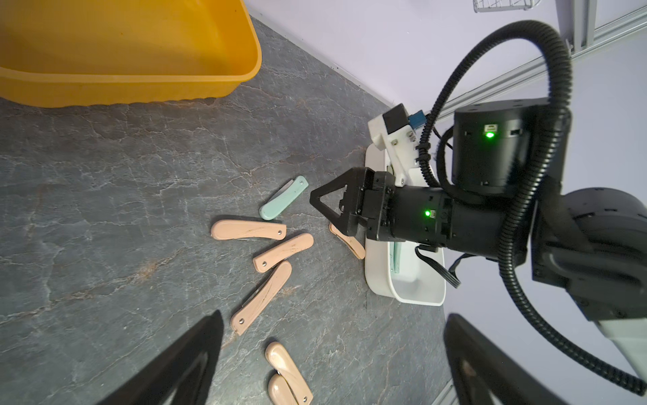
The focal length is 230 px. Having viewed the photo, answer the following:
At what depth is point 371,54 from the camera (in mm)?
520

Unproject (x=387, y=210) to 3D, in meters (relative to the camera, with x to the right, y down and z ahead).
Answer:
(0.057, 0.009, 0.210)

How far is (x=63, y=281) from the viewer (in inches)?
7.29

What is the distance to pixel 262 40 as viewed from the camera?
0.376m

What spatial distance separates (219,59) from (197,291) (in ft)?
0.937

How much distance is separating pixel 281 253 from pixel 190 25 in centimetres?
30.9

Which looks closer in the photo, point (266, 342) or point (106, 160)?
point (106, 160)

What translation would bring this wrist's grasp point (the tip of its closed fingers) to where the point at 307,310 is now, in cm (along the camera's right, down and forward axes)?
(-2.7, 10.5, 24.5)

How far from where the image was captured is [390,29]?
468 millimetres

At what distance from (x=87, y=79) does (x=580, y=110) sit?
879mm

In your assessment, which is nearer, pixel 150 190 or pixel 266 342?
pixel 150 190

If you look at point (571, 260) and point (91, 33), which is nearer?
point (571, 260)

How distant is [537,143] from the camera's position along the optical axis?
0.133 m

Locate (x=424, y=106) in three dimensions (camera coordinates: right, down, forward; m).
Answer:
(0.320, -0.283, 0.738)

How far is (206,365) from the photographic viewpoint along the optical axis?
0.282ft

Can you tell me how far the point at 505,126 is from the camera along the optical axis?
13.6cm

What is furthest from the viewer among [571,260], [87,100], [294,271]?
[294,271]

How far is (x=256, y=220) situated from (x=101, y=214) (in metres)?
0.152

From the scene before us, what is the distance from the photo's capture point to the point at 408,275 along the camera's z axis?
55.0cm

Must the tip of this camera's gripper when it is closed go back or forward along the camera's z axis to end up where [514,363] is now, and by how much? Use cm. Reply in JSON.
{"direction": "back", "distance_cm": 2.6}

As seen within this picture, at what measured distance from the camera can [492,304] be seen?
629 millimetres

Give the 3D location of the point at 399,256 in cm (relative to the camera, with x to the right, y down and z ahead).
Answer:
(17.0, 12.3, 52.7)

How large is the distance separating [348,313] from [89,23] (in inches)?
18.76

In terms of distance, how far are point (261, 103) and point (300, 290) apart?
0.273m

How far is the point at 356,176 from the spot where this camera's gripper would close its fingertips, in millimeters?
141

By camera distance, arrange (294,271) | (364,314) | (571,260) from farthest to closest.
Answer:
(364,314)
(294,271)
(571,260)

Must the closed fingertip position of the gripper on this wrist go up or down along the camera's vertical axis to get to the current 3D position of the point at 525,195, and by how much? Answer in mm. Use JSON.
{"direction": "up", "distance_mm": 53}
